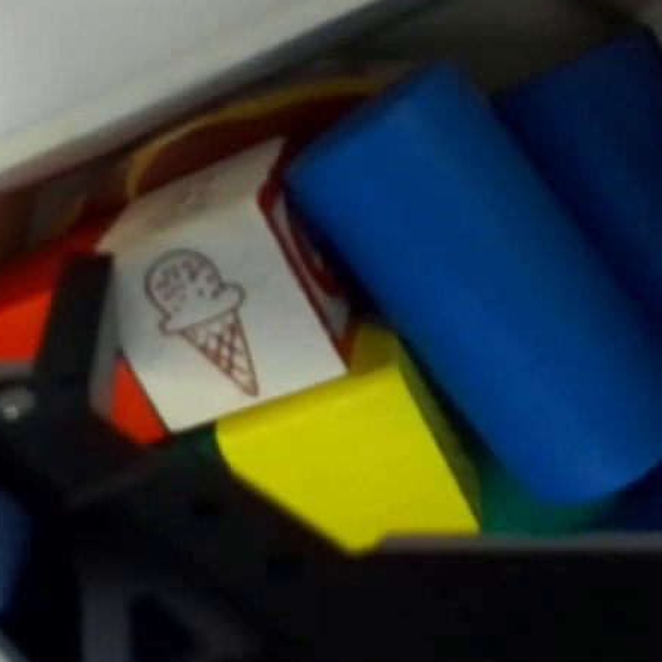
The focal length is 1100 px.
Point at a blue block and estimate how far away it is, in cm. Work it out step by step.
Pixel: (424, 199)
Edge pixels: (416, 354), (580, 232)
Size in pixels = √((580 - 416)² + (354 - 232)²) = 204 px
True size ≈ 2.8 cm
Distance = focal length · true size / size in pixels = 1100 · 2.8 / 204 = 15.1 cm
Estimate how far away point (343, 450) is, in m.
0.15
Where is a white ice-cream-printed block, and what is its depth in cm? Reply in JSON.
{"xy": [231, 307], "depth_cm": 15.1}
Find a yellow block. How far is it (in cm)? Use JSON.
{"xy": [351, 454], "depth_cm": 15.2}
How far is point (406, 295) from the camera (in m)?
0.15
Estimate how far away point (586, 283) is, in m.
0.15
